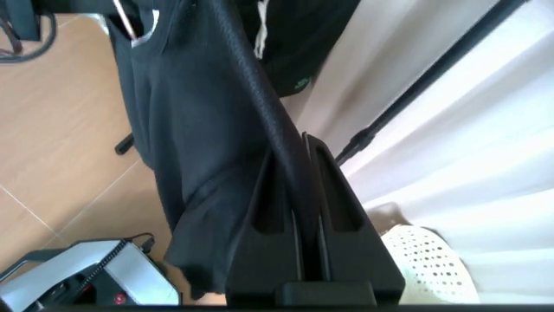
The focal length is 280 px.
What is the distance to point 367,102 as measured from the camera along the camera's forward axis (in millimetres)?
773

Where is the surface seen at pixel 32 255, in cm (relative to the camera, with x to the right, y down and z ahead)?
(-72.9, 29.5, 82.7)

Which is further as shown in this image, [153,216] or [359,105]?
[153,216]

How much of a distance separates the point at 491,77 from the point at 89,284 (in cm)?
110.8

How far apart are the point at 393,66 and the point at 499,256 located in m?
0.737

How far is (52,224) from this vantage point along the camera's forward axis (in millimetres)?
989

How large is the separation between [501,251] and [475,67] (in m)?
0.661

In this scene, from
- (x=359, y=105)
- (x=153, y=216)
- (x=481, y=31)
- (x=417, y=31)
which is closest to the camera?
(x=481, y=31)

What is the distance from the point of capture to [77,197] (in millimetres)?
1041

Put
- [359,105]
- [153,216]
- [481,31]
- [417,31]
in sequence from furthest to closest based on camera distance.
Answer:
[153,216], [359,105], [417,31], [481,31]

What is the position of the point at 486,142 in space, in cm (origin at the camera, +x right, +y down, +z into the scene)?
(48.0, -3.3, 62.4)

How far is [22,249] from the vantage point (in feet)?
3.088

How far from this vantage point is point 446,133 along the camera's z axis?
0.679m

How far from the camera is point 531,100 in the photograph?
0.504 meters

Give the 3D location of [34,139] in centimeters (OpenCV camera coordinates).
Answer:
(-93.5, -6.7, 106.7)

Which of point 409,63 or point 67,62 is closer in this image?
point 409,63

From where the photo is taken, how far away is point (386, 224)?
1197mm

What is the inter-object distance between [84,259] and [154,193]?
0.375 meters

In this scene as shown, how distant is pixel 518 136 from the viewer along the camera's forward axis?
1.857 feet

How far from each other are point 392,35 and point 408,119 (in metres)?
0.235

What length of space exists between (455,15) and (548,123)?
27.0 centimetres

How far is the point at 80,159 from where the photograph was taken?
42.93 inches

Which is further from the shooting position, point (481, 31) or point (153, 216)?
point (153, 216)
